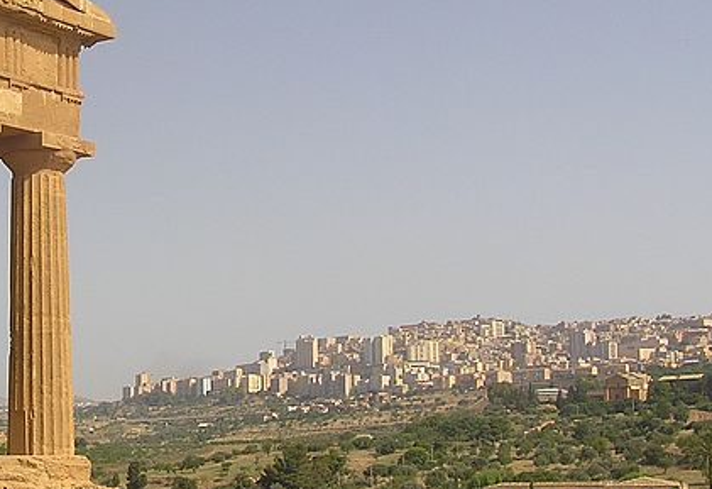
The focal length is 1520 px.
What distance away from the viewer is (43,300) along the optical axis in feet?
92.1

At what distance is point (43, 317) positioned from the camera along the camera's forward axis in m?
28.1

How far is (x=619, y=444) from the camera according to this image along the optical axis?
7767 centimetres

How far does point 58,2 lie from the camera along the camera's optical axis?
93.5 ft

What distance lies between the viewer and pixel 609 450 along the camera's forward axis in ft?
246

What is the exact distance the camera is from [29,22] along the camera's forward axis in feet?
91.8

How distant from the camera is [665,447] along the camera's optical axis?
244 feet

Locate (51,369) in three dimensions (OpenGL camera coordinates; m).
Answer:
(-5.67, -2.33, -27.96)

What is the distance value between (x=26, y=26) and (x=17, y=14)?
469 millimetres

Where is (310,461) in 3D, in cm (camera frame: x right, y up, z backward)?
(-216, -1026, -7183)

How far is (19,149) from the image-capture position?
28042 millimetres

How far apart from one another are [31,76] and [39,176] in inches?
73.1

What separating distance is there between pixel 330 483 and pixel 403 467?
8.42 meters

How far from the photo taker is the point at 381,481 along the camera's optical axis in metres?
68.2

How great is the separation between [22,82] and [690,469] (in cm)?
4735

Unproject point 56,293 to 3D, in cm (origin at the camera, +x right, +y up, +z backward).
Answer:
(-561, -92, -2820)
